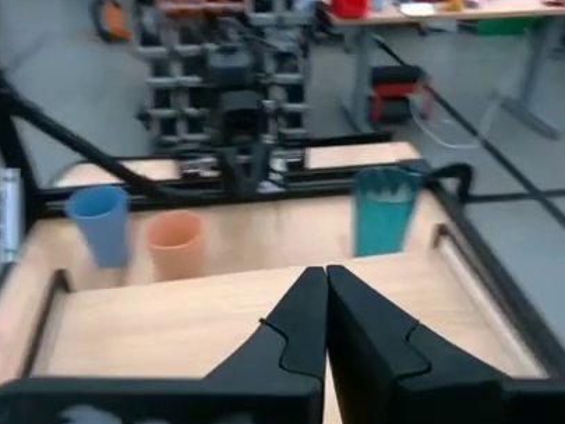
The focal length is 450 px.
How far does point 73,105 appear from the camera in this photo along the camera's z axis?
126.66 inches

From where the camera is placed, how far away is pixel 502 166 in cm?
250.6

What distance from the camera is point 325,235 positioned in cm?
74.7

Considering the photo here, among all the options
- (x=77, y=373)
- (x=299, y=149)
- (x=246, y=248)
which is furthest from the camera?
(x=299, y=149)

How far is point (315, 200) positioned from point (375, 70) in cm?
215.4

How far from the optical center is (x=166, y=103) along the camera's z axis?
233.6 centimetres

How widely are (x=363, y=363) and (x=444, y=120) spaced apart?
10.380ft

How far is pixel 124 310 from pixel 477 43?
4.64 meters

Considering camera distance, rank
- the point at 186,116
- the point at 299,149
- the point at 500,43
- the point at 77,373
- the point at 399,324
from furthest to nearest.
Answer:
the point at 500,43
the point at 186,116
the point at 299,149
the point at 77,373
the point at 399,324

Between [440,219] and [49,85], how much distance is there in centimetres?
364.7

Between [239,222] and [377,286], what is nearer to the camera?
[377,286]

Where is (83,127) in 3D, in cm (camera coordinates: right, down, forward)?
(-131.4, -55.6, 293.4)

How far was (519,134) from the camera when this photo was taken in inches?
110.28

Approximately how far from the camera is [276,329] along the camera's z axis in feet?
0.23

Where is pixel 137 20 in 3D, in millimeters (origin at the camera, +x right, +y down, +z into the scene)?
(-714, -945, 2186)

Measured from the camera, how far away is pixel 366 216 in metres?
0.59

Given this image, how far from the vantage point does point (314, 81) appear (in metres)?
3.43

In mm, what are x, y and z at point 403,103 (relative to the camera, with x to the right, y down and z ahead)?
(761, -679, 2814)

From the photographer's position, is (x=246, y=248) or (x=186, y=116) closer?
(x=246, y=248)

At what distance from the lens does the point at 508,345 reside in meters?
0.40

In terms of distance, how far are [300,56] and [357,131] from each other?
0.71 metres

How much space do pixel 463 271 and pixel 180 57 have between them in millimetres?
2039

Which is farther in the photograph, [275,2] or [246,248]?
[275,2]
